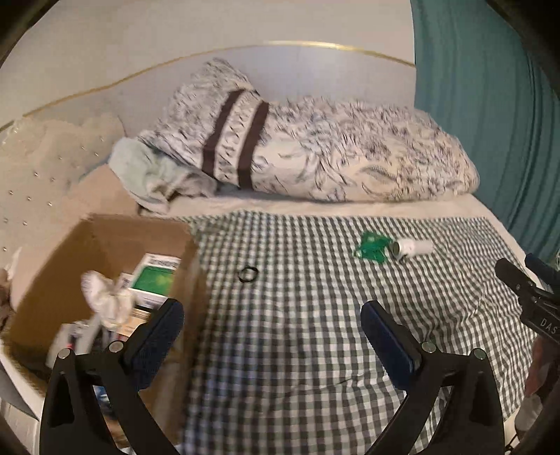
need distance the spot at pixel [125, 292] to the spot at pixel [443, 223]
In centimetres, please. 71.9
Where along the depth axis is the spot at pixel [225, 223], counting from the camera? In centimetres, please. 47.3
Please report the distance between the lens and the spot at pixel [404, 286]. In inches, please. 13.3
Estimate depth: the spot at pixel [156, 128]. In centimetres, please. 52.0
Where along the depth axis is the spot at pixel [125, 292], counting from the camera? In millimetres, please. 246
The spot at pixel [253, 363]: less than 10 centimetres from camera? No.
